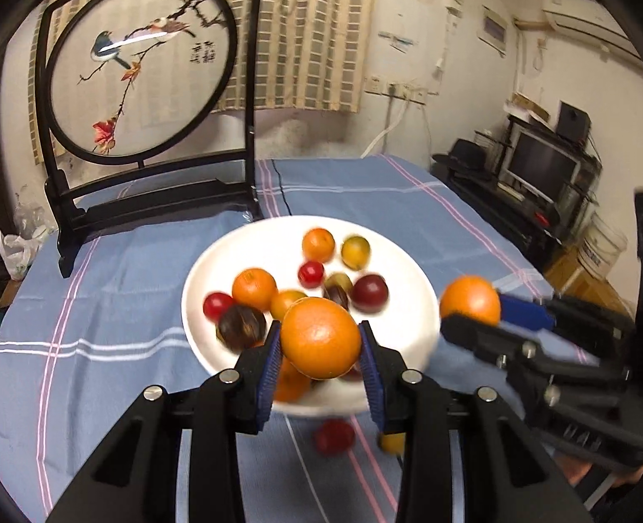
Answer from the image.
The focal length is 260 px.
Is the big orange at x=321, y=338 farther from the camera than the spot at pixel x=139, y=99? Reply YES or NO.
NO
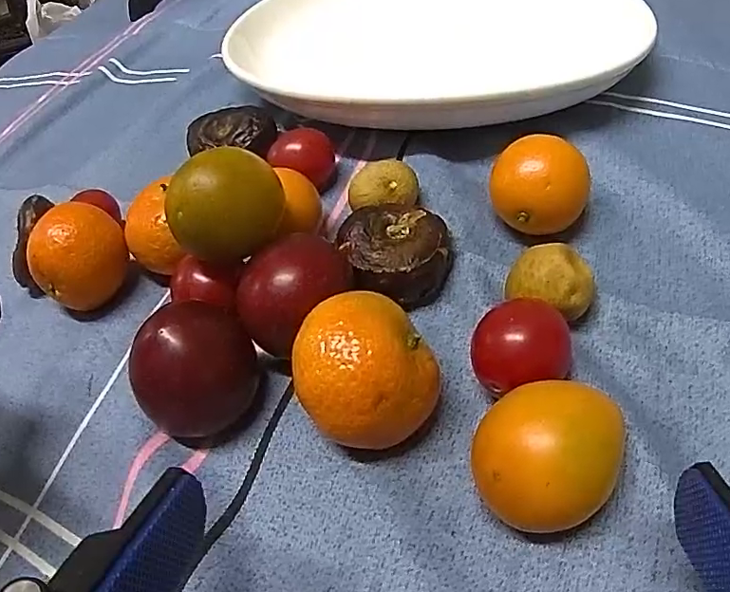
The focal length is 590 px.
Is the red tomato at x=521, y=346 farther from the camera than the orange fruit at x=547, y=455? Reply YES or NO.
YES
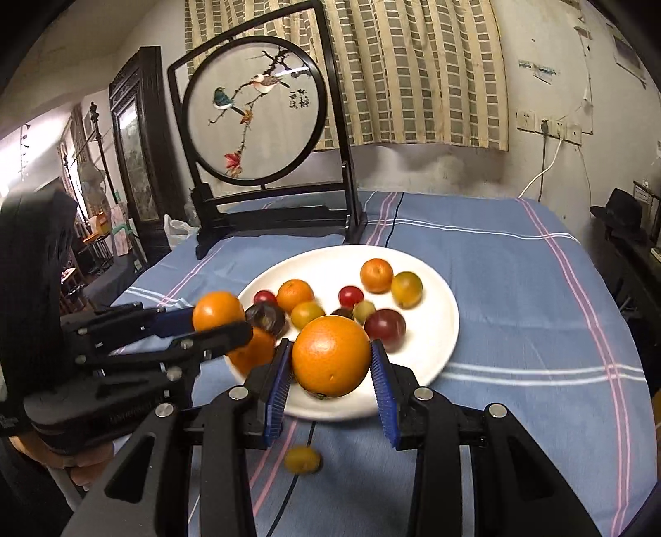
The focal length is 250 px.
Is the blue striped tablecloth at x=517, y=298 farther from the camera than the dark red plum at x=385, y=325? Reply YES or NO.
YES
